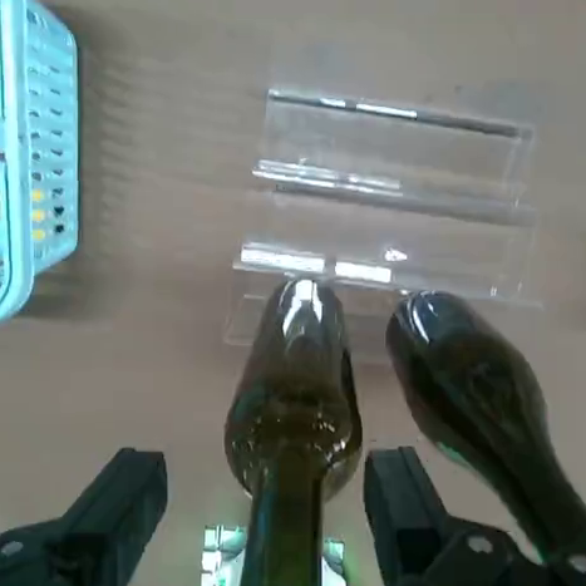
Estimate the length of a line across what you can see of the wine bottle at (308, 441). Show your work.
Actual span ≈ 6.6 cm
Edge pixels: (225, 441), (360, 441)
Span in pixels = 360 - 225 = 135 px
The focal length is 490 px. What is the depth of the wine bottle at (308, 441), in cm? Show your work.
Distance from the camera = focal length × actual span / span in pixels = 490 × 6.6 / 135 = 24.0 cm
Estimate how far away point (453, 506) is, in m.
0.67
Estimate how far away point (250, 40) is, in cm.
51.6
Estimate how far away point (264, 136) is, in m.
0.54
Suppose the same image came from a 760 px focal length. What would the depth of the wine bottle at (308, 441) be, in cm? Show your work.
Distance from the camera = focal length × actual span / span in pixels = 760 × 6.6 / 135 = 37.2 cm
